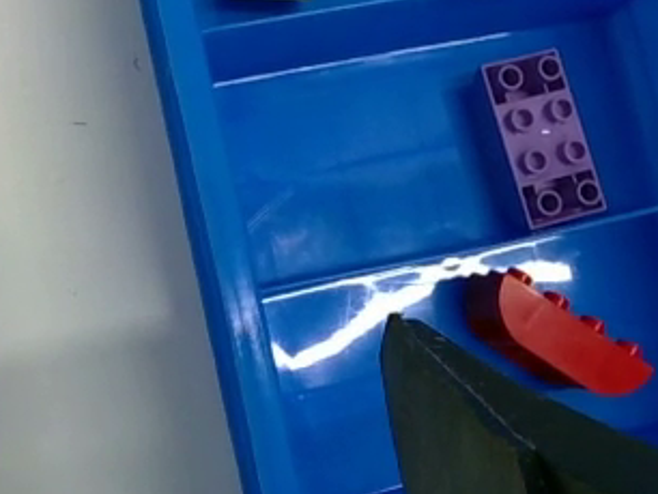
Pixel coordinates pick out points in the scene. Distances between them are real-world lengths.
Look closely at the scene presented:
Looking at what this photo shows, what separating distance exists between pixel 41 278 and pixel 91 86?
0.074 m

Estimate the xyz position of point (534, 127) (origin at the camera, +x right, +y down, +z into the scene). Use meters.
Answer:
(0.073, -0.043, 0.317)

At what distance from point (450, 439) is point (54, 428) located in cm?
21.5

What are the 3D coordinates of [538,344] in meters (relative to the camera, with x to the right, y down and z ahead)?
(0.070, 0.033, 0.299)

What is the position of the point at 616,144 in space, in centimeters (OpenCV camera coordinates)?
(11.2, -4.1, 35.0)

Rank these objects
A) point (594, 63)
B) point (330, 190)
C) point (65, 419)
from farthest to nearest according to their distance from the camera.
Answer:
point (594, 63) → point (330, 190) → point (65, 419)

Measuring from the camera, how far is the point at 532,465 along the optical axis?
0.086m

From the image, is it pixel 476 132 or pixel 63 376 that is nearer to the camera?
pixel 63 376

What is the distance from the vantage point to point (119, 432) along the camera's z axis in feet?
0.971

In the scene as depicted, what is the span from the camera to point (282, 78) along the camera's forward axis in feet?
1.046

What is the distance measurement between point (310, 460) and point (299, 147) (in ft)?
0.378

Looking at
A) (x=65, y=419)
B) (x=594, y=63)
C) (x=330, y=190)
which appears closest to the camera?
(x=65, y=419)

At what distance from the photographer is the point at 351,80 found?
0.325 meters

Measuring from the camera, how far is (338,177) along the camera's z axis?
0.320 m

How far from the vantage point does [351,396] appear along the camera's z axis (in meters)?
0.313

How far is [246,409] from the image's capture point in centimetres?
22.4

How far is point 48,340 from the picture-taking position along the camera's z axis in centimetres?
29.3

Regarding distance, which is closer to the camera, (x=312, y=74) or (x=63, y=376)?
(x=63, y=376)

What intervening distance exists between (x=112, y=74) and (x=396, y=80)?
109 mm

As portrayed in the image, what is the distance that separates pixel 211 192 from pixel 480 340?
14.1cm

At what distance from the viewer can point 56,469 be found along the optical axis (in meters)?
0.290

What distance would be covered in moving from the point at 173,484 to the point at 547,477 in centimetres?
23.8

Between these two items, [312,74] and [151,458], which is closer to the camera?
[151,458]
